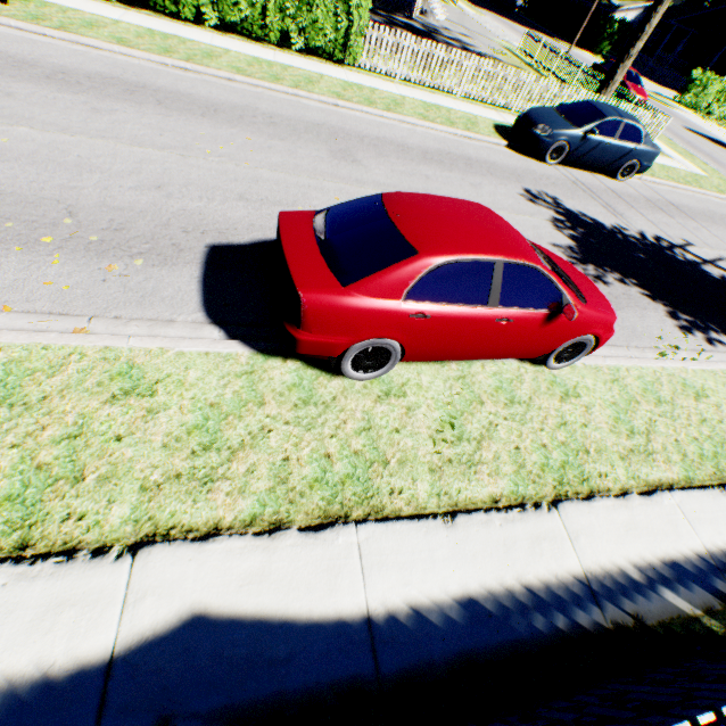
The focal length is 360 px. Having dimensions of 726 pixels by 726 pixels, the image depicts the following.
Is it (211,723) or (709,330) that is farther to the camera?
(709,330)

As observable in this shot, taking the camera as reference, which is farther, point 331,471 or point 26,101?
point 26,101

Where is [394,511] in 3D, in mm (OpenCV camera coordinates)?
(296, 1414, 3465)

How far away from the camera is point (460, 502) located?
12.1 ft

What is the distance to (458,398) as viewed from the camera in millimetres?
4532

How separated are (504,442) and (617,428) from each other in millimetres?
1879

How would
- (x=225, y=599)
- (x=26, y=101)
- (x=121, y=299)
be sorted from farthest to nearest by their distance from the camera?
(x=26, y=101) → (x=121, y=299) → (x=225, y=599)

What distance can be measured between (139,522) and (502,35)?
40.8 meters

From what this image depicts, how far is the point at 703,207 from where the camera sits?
524 inches

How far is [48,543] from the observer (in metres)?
2.67

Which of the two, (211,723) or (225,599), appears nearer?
(211,723)

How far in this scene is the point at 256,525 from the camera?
3093 millimetres

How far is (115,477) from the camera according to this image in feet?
9.99

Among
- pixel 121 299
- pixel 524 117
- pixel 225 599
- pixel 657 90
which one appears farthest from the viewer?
pixel 657 90

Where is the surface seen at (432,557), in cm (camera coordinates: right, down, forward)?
(63, 176, 331)

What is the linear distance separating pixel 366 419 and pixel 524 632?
233cm

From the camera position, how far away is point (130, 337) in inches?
153

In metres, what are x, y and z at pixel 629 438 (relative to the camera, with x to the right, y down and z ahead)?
(3.56, 1.01, 4.87)

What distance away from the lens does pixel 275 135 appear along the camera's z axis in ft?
26.2

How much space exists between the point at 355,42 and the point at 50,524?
607 inches

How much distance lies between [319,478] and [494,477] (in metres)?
1.92

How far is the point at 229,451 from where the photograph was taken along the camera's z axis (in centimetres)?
342

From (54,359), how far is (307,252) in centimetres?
268
